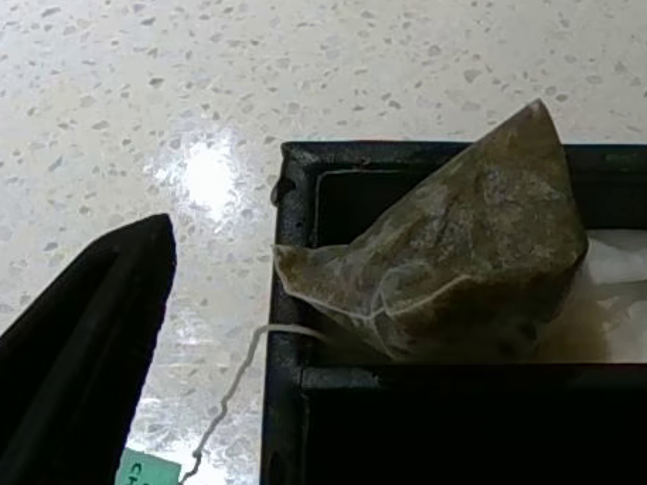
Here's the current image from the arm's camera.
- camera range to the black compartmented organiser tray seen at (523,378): 14.0 centimeters.
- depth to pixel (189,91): 28.0 centimeters.
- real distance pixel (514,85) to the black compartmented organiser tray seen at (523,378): 15.4 centimeters.
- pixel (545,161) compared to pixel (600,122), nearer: Pixel (545,161).
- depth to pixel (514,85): 27.5 centimeters.
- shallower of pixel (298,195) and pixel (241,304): Pixel (298,195).
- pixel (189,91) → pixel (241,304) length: 7.4 centimeters.
